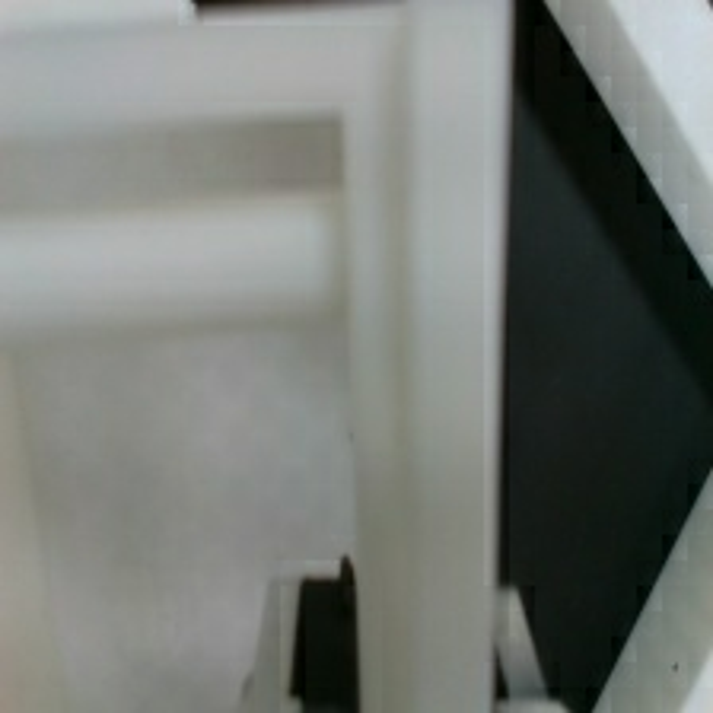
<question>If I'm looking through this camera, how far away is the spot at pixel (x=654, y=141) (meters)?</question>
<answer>0.169 m.</answer>
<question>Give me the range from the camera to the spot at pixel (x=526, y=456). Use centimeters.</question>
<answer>19.4 cm.</answer>
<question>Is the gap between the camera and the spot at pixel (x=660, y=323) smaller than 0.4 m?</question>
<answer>Yes.</answer>
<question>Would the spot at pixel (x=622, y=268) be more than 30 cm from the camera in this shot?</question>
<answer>No.</answer>
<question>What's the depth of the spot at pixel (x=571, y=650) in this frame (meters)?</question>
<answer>0.206 m.</answer>
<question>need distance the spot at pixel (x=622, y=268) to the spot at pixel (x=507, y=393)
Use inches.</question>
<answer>2.0 in.</answer>
